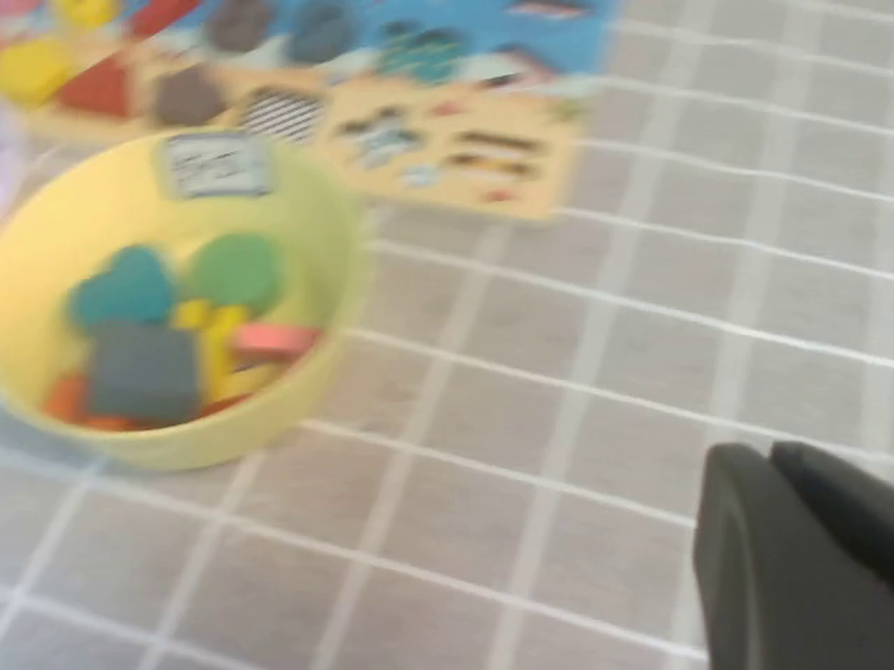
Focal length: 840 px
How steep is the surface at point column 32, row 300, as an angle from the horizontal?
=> 80°.
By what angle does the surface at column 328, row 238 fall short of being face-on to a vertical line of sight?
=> 71°.
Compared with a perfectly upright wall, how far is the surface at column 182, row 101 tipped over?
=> 89°.
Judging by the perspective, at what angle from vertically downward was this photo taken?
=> 34°.
